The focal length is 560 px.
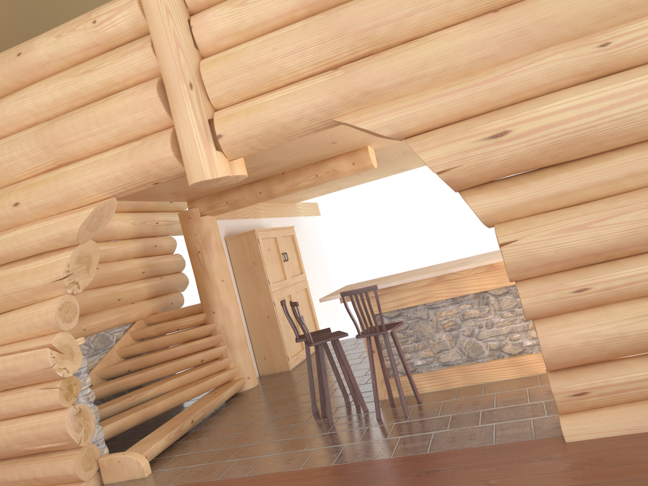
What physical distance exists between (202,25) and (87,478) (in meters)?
4.48

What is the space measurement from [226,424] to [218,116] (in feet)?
12.8

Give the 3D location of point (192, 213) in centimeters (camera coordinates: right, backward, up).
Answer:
(-203, -864, 45)

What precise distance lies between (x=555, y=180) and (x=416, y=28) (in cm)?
157

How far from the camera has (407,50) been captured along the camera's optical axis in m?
4.31

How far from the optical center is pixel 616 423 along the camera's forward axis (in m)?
3.94

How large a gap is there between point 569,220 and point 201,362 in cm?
596

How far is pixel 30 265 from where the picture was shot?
5.66 meters

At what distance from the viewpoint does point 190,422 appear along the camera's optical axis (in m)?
6.80

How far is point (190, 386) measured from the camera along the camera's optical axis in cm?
767

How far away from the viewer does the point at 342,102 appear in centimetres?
449

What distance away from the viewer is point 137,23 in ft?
16.7

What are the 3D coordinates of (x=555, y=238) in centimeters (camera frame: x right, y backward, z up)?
(166, -402, 3)

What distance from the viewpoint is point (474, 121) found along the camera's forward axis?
13.8ft

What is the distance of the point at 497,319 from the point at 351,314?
1580 millimetres

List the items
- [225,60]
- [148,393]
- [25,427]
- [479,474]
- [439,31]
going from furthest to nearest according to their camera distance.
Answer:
[148,393]
[25,427]
[225,60]
[439,31]
[479,474]

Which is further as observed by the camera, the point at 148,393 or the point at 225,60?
the point at 148,393

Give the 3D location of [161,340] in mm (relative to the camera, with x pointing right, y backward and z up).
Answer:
(-2433, -8410, -1456)

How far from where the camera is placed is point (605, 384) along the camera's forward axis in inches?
157

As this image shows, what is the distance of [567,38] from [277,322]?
21.2 feet

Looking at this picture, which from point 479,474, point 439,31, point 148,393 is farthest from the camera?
point 148,393

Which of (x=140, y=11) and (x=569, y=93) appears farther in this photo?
(x=140, y=11)

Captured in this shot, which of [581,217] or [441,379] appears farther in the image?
[441,379]
